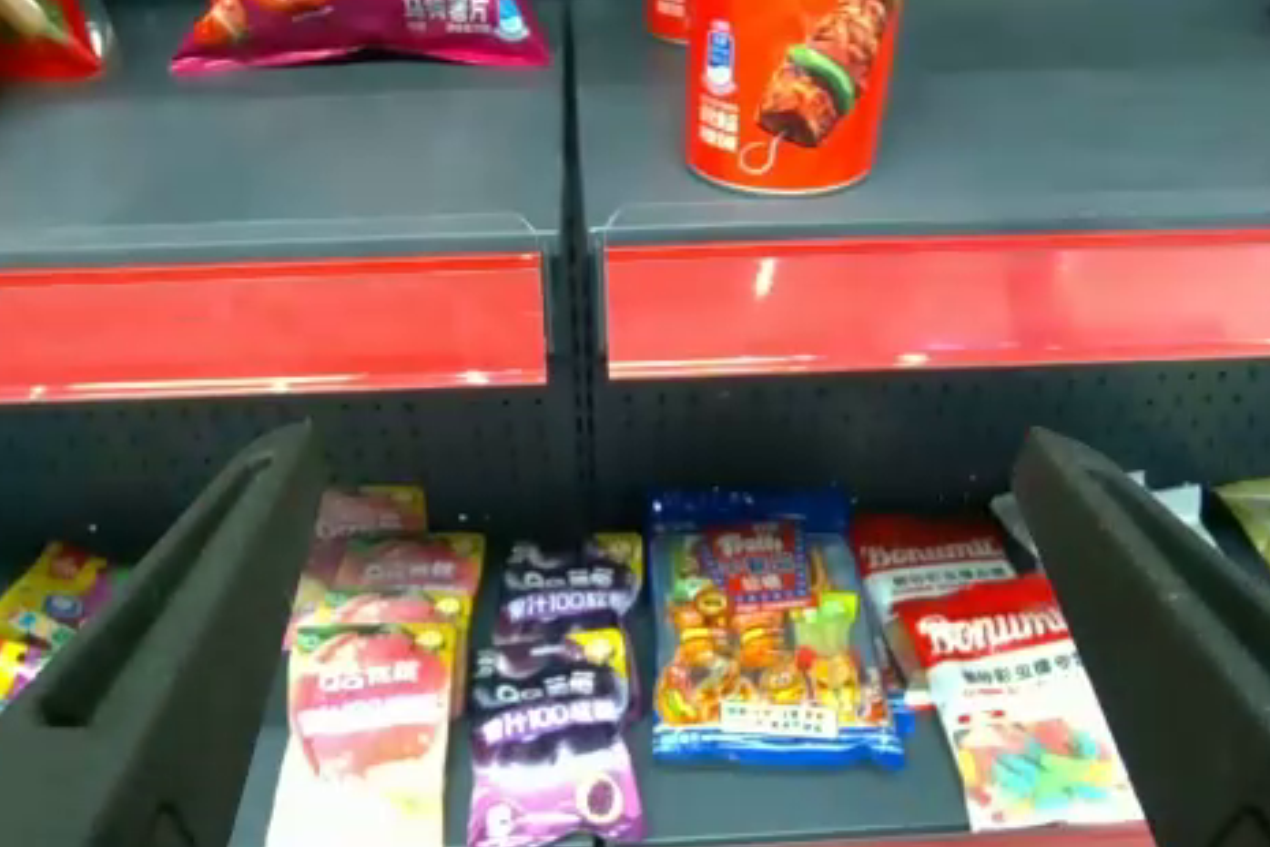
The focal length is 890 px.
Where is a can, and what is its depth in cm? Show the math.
Position in the image: (787, 47)
Edges: (689, 91), (886, 91)
Size in the image = 886 − 689 = 197 px
Physical size ≈ 6.3 cm
Depth = focal length × physical size / size in the image = 890 × 6.3 / 197 = 28.5 cm
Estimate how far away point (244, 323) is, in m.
0.28
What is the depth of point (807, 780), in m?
0.59
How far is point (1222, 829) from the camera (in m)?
0.09
